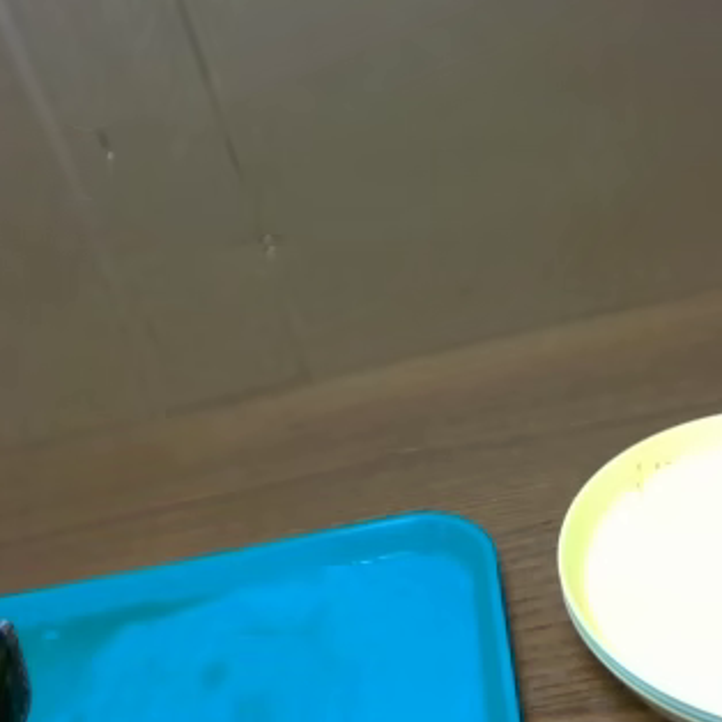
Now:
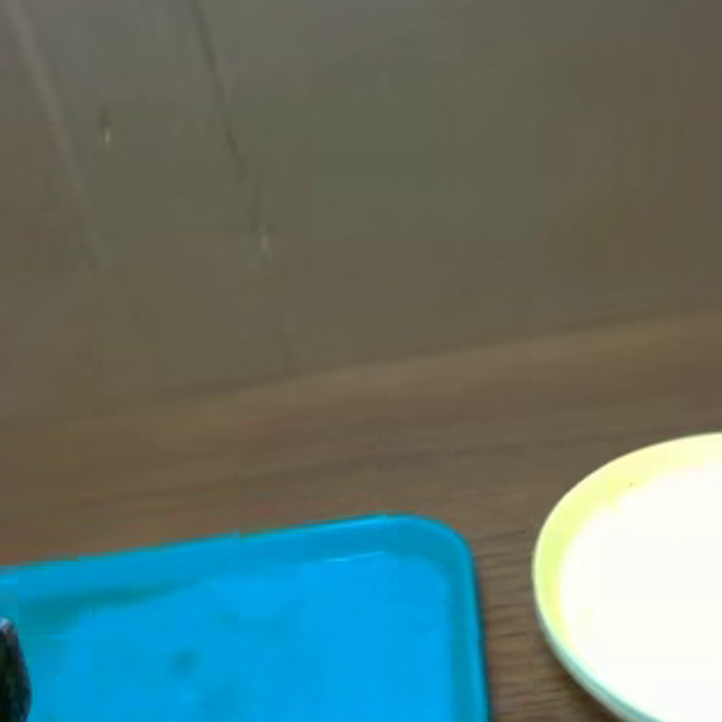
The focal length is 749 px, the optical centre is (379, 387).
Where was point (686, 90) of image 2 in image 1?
[685, 66]
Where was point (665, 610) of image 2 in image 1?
[694, 594]
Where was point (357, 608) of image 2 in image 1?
[384, 609]
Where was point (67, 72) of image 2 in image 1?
[66, 95]
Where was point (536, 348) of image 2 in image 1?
[551, 336]
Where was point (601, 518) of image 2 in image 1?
[624, 505]
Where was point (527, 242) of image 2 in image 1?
[534, 231]
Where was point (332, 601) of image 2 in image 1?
[359, 603]
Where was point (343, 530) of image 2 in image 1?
[366, 532]
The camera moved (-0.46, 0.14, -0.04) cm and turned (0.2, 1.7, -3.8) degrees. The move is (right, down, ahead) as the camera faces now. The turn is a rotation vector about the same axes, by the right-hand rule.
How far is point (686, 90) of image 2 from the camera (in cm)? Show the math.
Match in image 1: (685, 66)
Lens distortion: small
Corrected for the turn = (685, 66) rotated by (-0.2, -1.7, 3.8) degrees = (679, 93)
Shift in x = 679 - 686 = -7 px, too small to triangulate
Depth ≈ 52.5 cm
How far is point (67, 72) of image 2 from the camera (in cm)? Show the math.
Match in image 1: (66, 95)
Lens distortion: small
Corrected for the turn = (66, 95) rotated by (-0.2, -1.7, 3.8) degrees = (60, 73)
Shift in x = 60 - 67 = -7 px, too small to triangulate
Depth ≈ 56.7 cm
